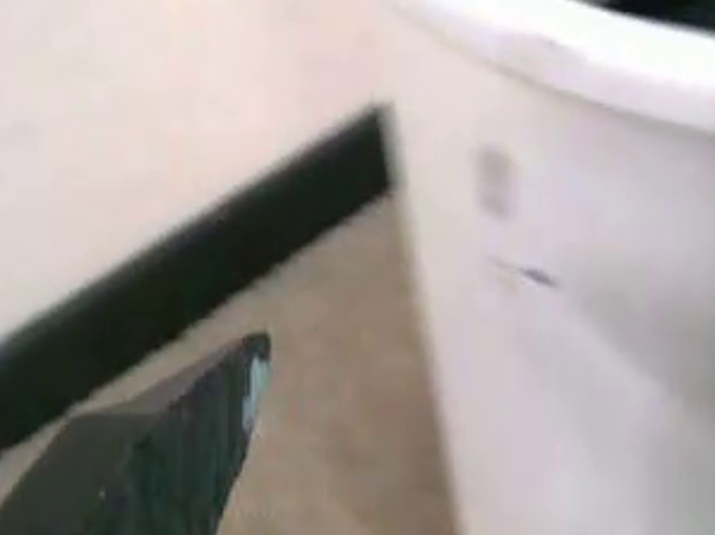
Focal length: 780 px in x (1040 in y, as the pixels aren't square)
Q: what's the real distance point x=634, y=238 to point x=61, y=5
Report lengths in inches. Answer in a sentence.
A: My estimate is 13.8 in.
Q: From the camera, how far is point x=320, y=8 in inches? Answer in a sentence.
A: It's roughly 20.0 in from the lens.
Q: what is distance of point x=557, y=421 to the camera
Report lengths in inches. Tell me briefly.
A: Looks like 7.8 in.
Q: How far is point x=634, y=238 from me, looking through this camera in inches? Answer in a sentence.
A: I'd say 6.0 in.
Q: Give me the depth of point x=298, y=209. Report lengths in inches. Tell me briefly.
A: Maybe 21.5 in.
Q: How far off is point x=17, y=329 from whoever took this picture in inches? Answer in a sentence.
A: It's 18.6 in away.
